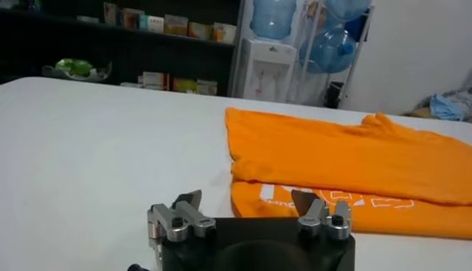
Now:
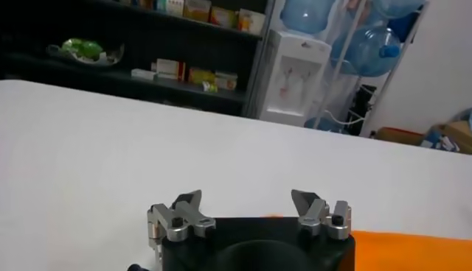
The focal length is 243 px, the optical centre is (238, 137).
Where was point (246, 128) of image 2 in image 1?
[210, 101]
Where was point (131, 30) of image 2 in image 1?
[118, 48]
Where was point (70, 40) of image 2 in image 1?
[62, 60]
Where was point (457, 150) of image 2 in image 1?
hidden
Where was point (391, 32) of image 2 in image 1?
[347, 34]
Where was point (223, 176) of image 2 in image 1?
[189, 122]
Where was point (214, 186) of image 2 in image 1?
[182, 126]
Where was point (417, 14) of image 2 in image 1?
[366, 16]
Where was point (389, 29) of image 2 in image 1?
[346, 32]
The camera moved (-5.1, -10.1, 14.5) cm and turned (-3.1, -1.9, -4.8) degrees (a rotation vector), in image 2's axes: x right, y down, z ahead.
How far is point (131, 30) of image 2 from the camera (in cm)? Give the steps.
Same point in image 1: (118, 48)
Lens distortion: small
With the camera's turn undone = (118, 48) rotated by (3.1, 1.9, 4.8) degrees = (134, 25)
Shift in y = 25 - 30 = -5 px, too small to triangulate
Depth ~ 151.4 cm
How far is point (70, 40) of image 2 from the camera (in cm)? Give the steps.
Same point in image 1: (62, 60)
Lens distortion: small
With the camera's turn undone = (62, 60) rotated by (3.1, 1.9, 4.8) degrees = (78, 33)
Shift in x = 78 - 70 = 8 px, too small to triangulate
Depth ~ 132.5 cm
